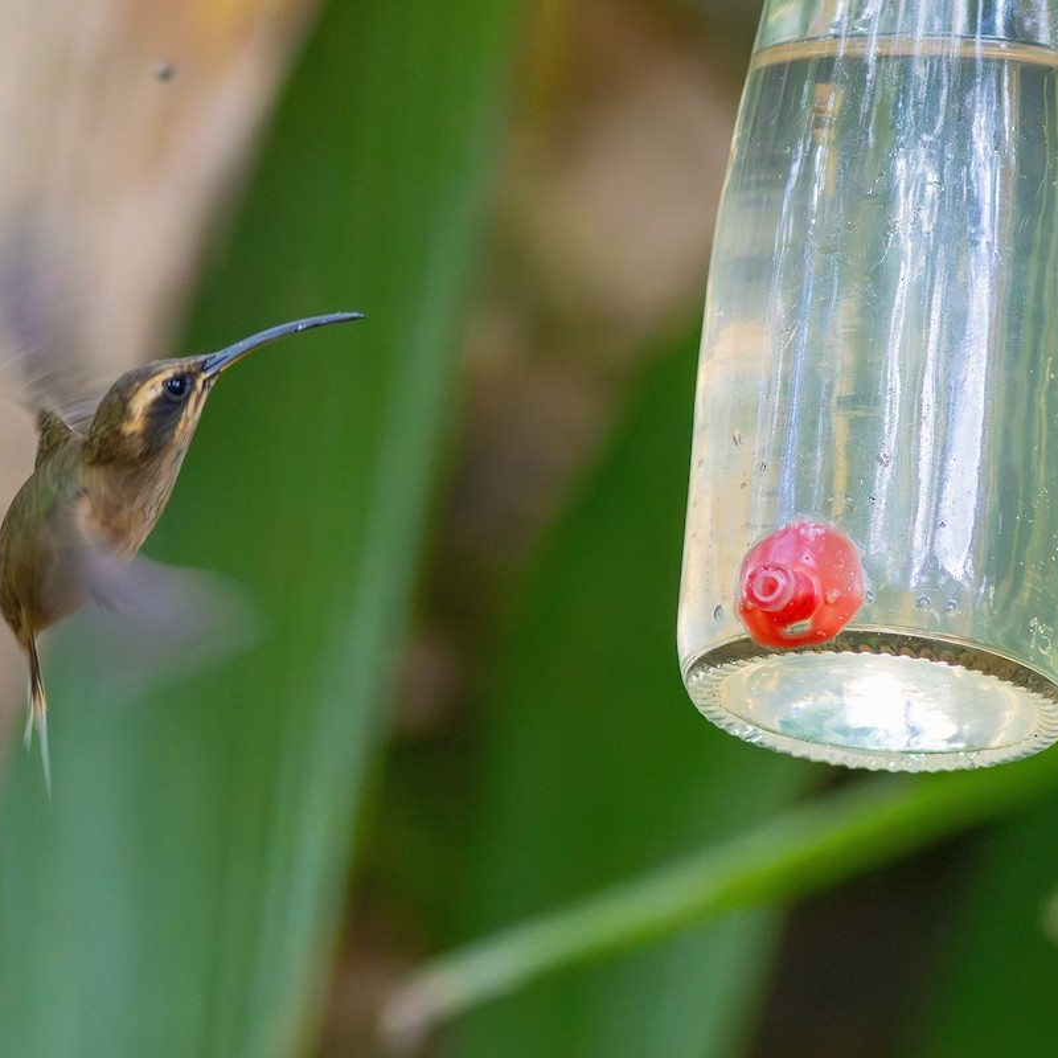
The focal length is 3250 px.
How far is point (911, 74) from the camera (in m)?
0.60
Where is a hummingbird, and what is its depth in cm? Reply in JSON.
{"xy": [102, 499], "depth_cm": 57.9}
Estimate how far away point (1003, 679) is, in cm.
56.5
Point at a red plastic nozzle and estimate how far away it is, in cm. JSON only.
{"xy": [800, 586], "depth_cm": 53.1}
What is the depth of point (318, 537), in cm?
76.5
